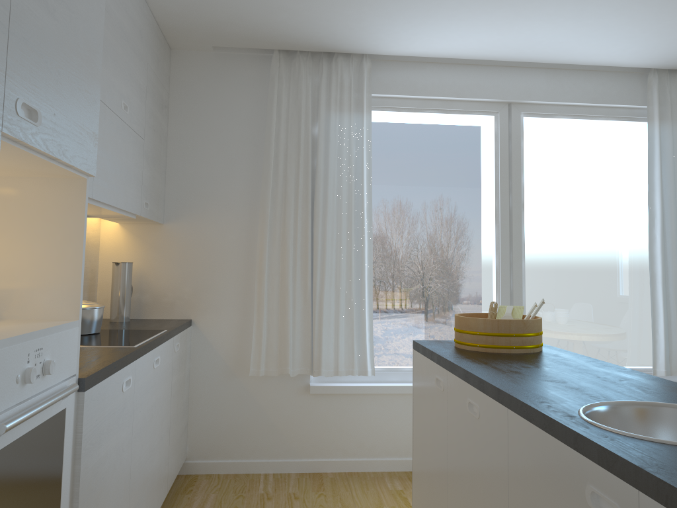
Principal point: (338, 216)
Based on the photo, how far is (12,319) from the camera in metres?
1.70

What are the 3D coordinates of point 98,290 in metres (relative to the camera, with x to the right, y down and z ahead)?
(-1.51, 0.46, 3.68)

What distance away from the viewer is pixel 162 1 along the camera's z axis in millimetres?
3155

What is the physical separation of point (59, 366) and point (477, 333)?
62.9 inches

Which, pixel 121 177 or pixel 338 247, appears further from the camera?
pixel 338 247

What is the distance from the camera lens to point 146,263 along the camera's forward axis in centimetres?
372

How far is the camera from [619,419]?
1496 mm

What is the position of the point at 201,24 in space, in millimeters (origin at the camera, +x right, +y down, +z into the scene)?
(-809, -1133, 3449)

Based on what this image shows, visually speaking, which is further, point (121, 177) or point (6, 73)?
point (121, 177)

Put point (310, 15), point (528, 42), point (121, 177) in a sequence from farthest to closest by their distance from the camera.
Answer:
point (528, 42), point (310, 15), point (121, 177)

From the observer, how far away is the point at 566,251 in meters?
4.08

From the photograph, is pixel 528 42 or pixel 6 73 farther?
pixel 528 42

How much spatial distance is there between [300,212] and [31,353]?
8.02 ft

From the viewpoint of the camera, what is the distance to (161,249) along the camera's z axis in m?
3.74

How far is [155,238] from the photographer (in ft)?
12.3

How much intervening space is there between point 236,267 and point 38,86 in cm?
249

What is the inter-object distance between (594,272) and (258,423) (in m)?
2.50

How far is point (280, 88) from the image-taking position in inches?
151

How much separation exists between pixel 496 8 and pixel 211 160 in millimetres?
1956

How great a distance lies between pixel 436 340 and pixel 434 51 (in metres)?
1.96

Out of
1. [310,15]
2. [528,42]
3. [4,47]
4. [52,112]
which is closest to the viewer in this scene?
[4,47]

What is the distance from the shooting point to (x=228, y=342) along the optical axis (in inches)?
147

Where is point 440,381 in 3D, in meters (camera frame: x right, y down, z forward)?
(0.41, 0.66, 2.35)
